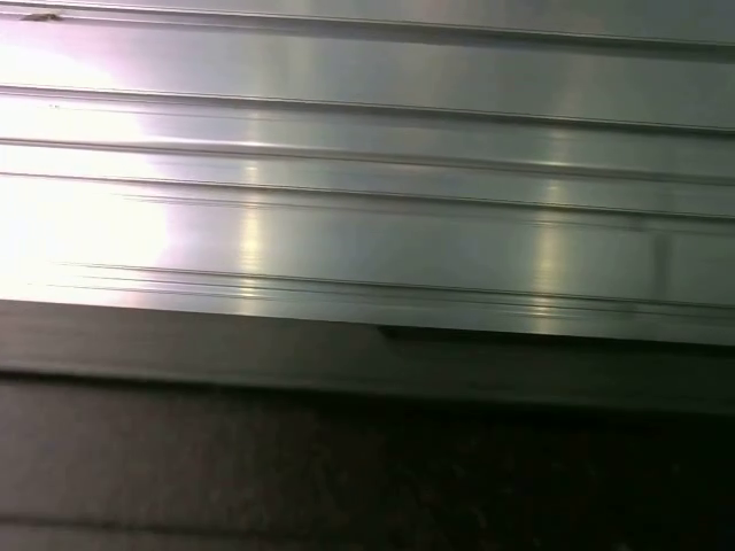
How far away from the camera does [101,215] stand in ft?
0.78

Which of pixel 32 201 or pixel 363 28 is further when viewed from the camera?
pixel 32 201

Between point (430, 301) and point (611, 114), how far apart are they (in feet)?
0.41

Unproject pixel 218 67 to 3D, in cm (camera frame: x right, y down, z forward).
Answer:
(-6.9, -10.2, 21.3)

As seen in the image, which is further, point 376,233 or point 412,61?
point 376,233

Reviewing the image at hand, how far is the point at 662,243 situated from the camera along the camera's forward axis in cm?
23.5

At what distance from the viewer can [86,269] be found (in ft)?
0.80

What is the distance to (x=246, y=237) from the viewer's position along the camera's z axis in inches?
9.39

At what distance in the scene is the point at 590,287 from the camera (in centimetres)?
24.0

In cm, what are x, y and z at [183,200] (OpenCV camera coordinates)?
(-9.5, -4.3, 23.5)

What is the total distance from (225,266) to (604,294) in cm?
20.1

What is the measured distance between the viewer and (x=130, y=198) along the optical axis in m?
0.23

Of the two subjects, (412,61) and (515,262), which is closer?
(412,61)

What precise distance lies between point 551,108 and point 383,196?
3.52 inches

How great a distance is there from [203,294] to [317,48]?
0.450 ft

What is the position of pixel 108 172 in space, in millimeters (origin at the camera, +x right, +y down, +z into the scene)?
(-132, -56, 231)

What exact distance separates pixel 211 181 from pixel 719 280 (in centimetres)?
26.9

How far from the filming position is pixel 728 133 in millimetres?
214

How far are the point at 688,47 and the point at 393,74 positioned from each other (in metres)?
0.14

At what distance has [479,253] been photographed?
9.31 inches

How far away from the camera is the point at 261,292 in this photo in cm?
24.5
